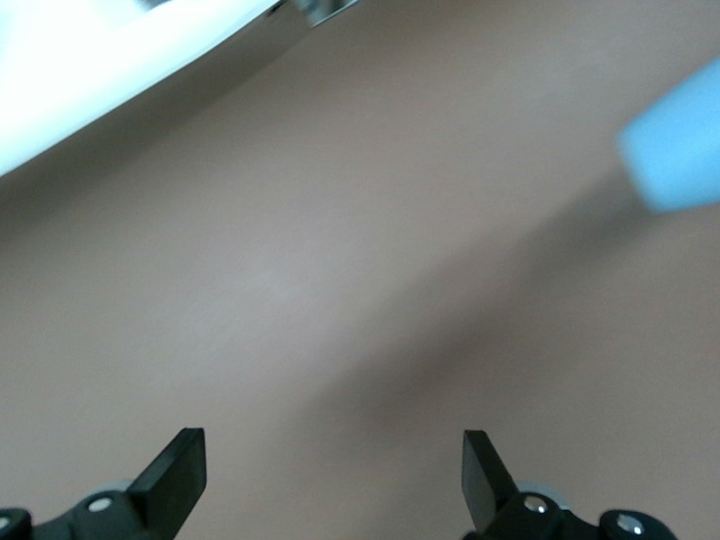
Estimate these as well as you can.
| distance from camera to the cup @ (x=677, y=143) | 0.302 m |
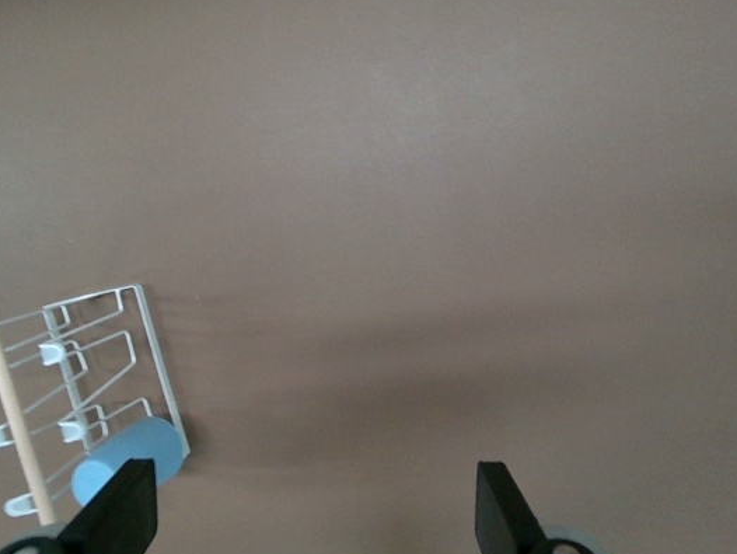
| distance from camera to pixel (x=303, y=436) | 0.667 m |
